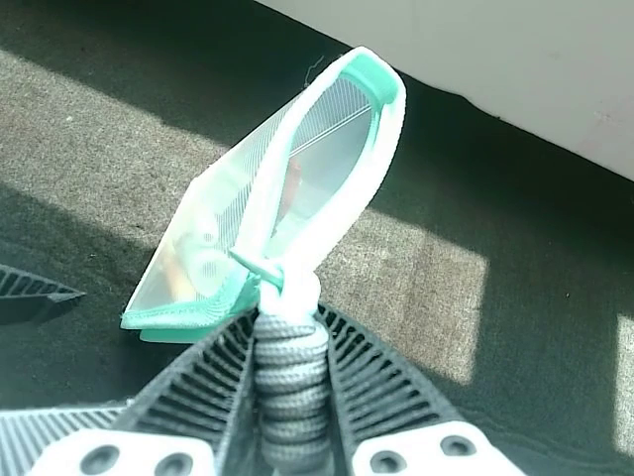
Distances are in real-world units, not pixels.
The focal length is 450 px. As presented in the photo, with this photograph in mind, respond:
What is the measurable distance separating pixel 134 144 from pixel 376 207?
0.212m

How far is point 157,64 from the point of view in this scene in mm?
406

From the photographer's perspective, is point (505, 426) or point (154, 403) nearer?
point (154, 403)

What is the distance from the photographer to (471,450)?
7.5 cm

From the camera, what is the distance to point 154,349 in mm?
315

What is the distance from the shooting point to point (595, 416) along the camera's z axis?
377 millimetres

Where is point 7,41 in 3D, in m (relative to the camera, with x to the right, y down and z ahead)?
(-0.277, -0.170, 0.381)

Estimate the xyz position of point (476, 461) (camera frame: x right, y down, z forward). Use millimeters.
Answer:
(24, 36, 73)

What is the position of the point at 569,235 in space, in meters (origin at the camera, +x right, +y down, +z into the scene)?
(0.236, -0.003, 0.443)

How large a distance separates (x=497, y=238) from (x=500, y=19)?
19.2cm

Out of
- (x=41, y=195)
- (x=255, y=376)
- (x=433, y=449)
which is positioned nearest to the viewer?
(x=433, y=449)

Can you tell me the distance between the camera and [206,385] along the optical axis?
9.3 centimetres

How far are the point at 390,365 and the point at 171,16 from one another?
0.441 meters

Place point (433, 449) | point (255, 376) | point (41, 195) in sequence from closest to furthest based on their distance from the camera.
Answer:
point (433, 449), point (255, 376), point (41, 195)

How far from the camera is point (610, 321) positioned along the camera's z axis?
416mm

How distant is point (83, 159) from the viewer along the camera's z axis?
35.6cm

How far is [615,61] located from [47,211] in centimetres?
47.7

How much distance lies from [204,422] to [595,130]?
487mm

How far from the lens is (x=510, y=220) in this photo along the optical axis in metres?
0.433

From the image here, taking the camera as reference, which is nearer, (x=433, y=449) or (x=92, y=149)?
(x=433, y=449)

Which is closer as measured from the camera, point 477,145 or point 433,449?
point 433,449

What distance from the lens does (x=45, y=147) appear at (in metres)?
0.352

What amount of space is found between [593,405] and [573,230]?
0.165m
